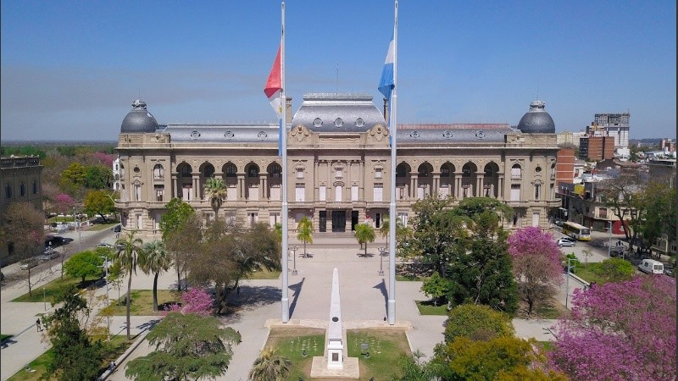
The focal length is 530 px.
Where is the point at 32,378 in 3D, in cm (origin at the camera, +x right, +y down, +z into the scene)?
(-1746, 1070, 3048)

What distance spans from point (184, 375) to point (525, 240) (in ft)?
99.8

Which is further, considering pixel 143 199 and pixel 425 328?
pixel 143 199

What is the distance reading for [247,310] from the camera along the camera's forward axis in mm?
43281

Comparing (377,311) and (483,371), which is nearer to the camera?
(483,371)

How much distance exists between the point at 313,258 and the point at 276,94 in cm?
3042

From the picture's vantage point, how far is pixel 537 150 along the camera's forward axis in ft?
243

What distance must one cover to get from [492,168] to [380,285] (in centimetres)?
3419

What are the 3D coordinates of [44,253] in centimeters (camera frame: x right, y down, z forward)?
(-3350, 718, 6084)

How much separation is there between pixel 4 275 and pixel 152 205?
2210 cm

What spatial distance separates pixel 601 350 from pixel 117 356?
28.1m

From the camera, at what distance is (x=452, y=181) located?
77.3m

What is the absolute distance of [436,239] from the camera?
5125 cm

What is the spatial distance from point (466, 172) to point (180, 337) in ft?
190

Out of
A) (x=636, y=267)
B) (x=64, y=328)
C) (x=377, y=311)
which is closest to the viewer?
(x=64, y=328)

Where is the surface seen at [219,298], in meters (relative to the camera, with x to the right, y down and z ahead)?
(-9.51, 8.63, 42.72)

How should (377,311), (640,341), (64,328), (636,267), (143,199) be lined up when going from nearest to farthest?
(640,341) → (64,328) → (377,311) → (636,267) → (143,199)

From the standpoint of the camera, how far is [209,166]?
2997 inches

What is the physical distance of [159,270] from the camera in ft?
132

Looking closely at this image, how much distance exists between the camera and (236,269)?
4109 centimetres

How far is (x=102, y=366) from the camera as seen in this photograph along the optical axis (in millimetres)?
32438

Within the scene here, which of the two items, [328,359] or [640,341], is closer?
[640,341]

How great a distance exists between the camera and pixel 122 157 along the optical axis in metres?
72.1
